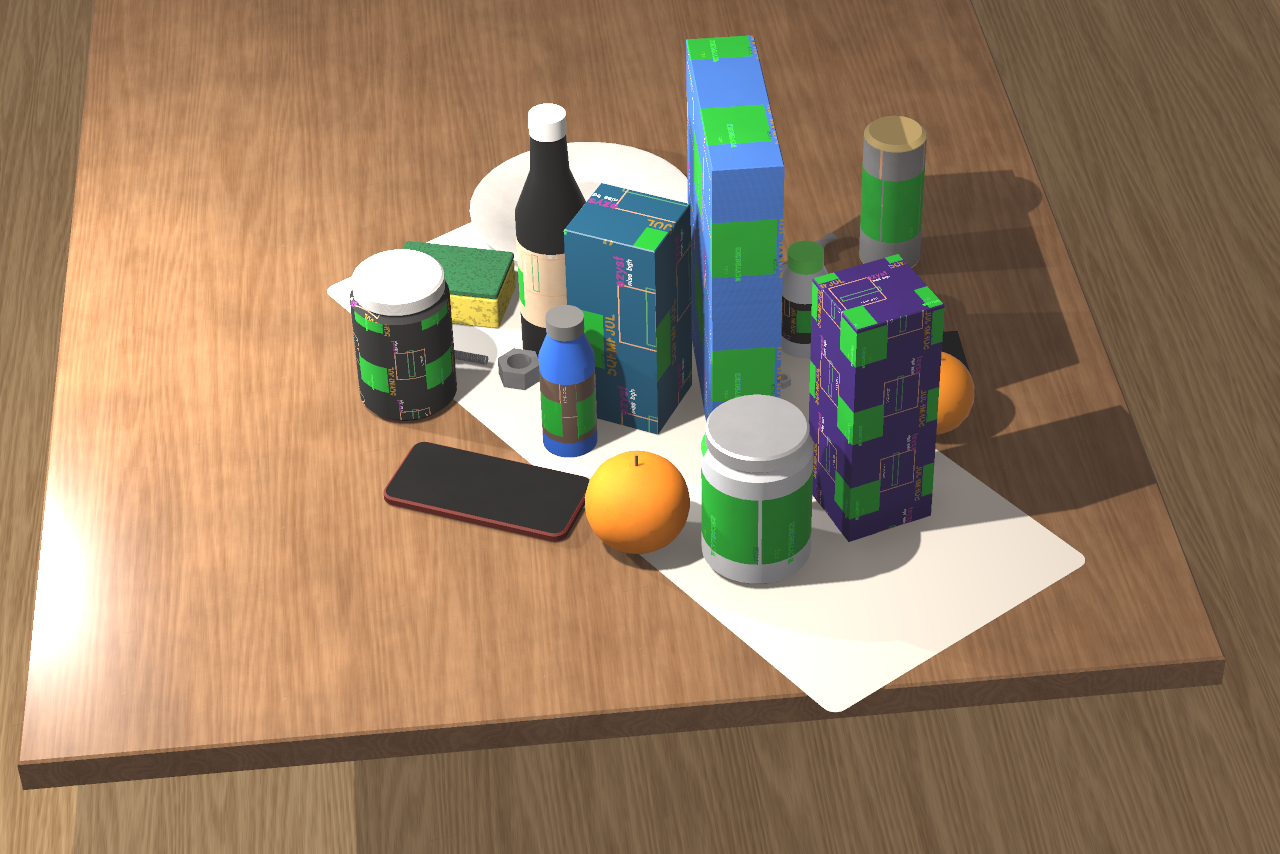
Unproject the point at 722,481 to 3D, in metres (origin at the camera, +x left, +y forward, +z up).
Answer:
(-0.061, 2.006, -0.040)

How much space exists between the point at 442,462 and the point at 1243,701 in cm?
123.7

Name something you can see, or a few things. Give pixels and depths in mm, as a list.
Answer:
- jar (403, 335): 2163 mm
- box (734, 221): 2033 mm

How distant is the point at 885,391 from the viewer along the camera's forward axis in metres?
2.019

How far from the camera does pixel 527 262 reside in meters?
2.219

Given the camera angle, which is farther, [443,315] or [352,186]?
[352,186]

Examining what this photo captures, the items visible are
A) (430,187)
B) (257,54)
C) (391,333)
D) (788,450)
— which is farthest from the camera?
(257,54)

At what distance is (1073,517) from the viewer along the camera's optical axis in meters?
2.119

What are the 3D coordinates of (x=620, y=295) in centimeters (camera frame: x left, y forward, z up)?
(1.5, 213.1, 10.3)

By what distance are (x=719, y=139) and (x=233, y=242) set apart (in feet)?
1.898

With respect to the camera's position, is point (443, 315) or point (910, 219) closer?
point (443, 315)

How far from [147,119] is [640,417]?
26.28 inches

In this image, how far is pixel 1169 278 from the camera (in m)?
3.658

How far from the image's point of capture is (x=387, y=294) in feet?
7.069

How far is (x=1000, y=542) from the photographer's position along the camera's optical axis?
6.882 ft

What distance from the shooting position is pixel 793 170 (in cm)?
249.7

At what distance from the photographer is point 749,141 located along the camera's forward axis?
203.0 cm

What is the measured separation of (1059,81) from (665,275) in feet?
6.717
